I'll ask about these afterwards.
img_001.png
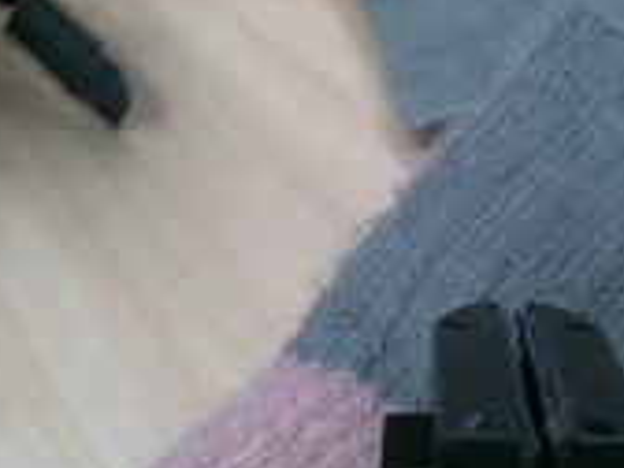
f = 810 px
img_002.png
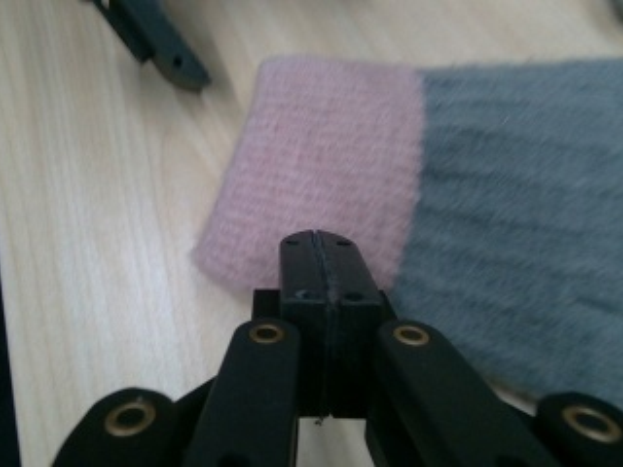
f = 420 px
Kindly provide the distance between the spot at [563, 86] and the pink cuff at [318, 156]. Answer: Around 83 mm
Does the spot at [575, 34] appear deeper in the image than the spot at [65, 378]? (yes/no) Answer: Yes
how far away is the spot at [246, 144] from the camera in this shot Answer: Around 141 mm
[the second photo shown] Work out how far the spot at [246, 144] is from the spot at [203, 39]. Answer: Around 56 mm
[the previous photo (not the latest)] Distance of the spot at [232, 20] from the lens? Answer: Around 288 mm
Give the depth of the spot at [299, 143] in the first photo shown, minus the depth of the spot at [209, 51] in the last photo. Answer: 89 mm
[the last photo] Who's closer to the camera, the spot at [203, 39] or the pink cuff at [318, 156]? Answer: The pink cuff at [318, 156]
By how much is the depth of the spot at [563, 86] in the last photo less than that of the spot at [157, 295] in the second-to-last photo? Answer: 80 mm
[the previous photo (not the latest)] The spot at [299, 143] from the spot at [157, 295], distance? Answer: Around 63 mm
